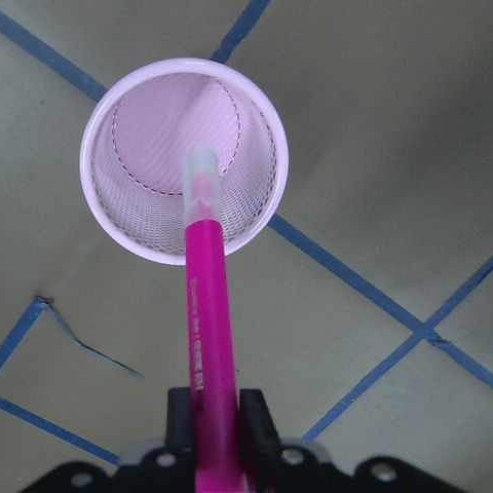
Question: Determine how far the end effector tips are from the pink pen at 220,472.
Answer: Approximately 2.3 centimetres.

